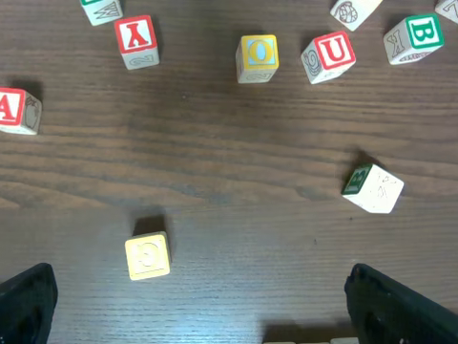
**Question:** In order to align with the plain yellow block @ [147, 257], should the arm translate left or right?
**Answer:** left

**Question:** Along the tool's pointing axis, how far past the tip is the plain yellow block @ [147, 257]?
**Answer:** roughly 4.4 in

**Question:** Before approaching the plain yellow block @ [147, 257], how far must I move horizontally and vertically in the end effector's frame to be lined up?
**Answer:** 1.5 in to the left, 3.5 in down

